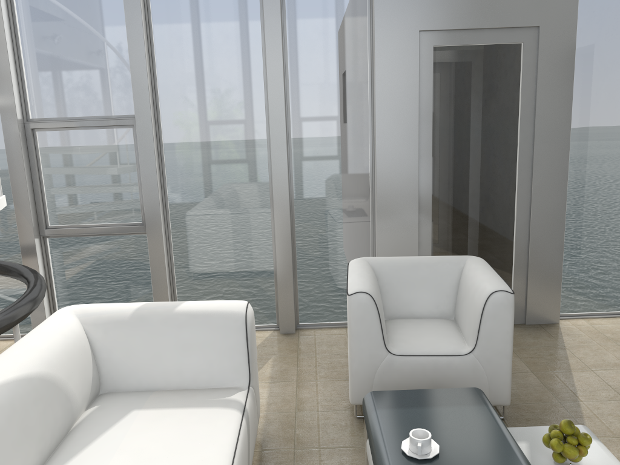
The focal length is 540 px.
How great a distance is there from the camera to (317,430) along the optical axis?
2.73 metres

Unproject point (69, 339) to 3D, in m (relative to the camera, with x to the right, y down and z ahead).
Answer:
(-1.02, 0.45, 2.27)

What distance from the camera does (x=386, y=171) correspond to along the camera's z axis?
12.3ft

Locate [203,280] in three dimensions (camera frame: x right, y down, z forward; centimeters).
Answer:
(-80, 36, 402)

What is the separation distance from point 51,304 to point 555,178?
3.78 meters

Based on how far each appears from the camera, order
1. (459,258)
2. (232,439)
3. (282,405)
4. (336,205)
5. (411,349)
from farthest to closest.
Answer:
(336,205) > (459,258) > (282,405) > (411,349) > (232,439)

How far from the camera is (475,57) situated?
11.9 feet

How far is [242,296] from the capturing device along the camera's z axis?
4.05m

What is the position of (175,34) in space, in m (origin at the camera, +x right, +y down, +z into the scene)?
(-0.92, -1.35, 3.67)

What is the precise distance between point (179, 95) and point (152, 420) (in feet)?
7.74

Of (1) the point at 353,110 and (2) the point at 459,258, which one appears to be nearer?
(2) the point at 459,258

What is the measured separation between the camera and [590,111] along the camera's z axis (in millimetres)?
3788

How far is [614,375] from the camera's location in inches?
125

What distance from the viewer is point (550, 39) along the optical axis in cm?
358

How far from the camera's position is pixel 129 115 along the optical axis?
12.4 ft

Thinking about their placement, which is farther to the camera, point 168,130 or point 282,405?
point 168,130

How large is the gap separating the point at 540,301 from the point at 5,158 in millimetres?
4004

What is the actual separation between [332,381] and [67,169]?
7.83 feet

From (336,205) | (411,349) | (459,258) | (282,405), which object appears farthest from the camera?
(336,205)

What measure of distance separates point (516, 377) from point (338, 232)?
1.53m

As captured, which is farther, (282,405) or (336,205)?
(336,205)

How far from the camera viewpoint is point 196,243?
156 inches

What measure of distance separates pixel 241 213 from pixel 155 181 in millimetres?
642
